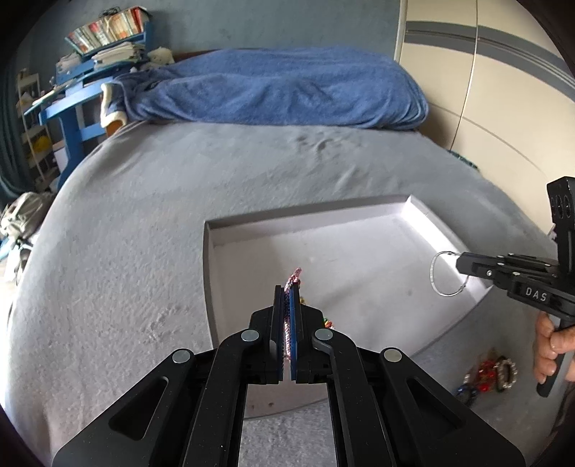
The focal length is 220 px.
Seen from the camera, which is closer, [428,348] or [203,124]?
[428,348]

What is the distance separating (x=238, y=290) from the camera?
0.662 feet

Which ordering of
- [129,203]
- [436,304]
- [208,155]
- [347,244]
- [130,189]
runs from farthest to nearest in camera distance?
[208,155] > [130,189] > [129,203] > [347,244] > [436,304]

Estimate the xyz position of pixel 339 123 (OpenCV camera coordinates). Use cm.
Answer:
(19.9, -44.0, 75.7)

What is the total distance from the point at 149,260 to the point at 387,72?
3.548 feet

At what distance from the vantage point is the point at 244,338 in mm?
76

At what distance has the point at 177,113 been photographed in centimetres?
63.2

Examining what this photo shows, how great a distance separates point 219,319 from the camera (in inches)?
6.45

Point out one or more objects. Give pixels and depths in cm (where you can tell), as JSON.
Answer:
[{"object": "plain silver wire bangle", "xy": [447, 274]}, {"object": "grey bedspread", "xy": [137, 252], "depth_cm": 22.3}]

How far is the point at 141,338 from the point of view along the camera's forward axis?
151 millimetres

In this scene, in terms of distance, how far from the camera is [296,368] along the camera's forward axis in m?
0.067

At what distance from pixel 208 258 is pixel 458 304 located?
28.0cm

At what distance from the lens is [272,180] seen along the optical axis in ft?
1.207

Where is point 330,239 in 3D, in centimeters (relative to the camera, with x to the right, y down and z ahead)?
(5.2, 0.2, 26.3)

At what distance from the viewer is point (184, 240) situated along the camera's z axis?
246 mm

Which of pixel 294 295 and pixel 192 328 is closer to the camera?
pixel 294 295

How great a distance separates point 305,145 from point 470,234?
1.363 ft

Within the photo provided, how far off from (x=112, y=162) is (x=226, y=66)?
2.316 ft
